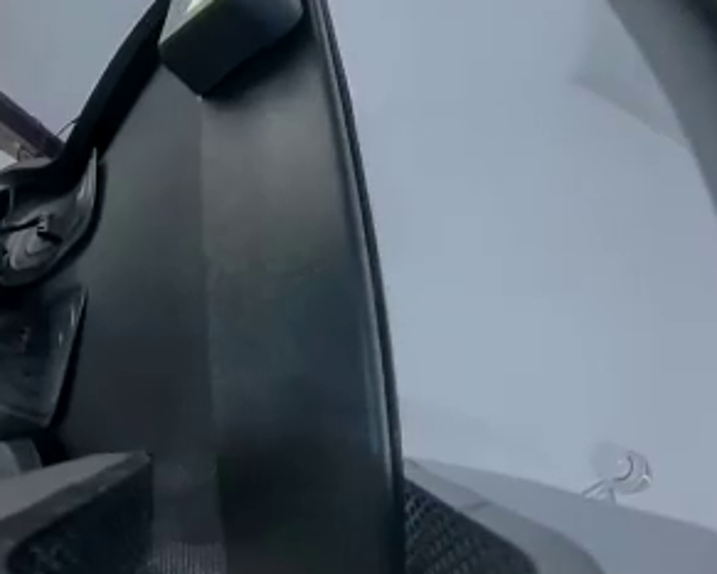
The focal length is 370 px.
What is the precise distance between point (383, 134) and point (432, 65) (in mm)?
217

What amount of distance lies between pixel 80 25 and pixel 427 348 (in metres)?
1.04

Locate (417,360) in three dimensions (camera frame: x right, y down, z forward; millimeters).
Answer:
(115, 140, 717)

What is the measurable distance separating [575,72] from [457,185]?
0.57m

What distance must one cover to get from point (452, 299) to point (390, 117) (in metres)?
0.54

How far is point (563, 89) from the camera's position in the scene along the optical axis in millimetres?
962

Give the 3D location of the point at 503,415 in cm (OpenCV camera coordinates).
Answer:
(27.1, 23.0, 66.8)

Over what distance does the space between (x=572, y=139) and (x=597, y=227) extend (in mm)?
260

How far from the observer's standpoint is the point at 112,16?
59.1 centimetres

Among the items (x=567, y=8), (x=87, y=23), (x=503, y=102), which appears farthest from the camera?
(x=503, y=102)

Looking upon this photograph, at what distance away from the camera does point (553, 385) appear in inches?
26.50

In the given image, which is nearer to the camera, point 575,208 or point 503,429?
point 503,429

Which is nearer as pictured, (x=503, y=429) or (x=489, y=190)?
(x=503, y=429)

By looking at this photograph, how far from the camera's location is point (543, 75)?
95.9 centimetres

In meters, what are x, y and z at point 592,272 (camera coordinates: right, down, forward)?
(0.485, -0.029, 0.742)

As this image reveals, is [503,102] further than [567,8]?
Yes

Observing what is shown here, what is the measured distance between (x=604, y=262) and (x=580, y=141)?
13.26 inches

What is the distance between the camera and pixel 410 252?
2.641 feet

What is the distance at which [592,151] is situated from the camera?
862 millimetres

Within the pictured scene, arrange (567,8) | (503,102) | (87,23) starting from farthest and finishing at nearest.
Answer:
(503,102), (567,8), (87,23)

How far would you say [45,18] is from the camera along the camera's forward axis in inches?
20.56

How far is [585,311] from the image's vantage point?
2.344ft

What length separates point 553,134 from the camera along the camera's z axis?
0.90 metres
